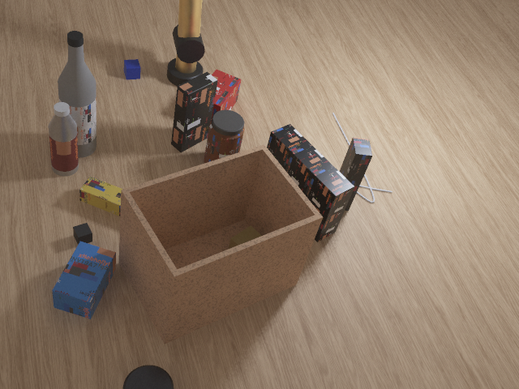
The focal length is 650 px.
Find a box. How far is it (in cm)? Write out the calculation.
Pixel: (312, 177)
Edges: (288, 125), (339, 222)
Size in the image = √((339 - 288)² + (222 - 125)²) = 110 px
Actual size ≈ 23.7 cm
Distance = focal length · actual size / size in the image = 650 · 23.7 / 110 = 140.0 cm
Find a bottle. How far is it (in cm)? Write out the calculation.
Pixel: (63, 141)
Edges: (50, 140), (77, 138)
Size in the image = √((77 - 50)² + (140 - 138)²) = 27 px
Actual size ≈ 5.5 cm
Distance = focal length · actual size / size in the image = 650 · 5.5 / 27 = 132.4 cm
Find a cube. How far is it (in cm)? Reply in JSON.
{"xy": [132, 69], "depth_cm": 164.0}
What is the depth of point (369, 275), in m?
1.383
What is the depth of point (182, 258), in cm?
132.2
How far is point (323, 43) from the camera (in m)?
1.926
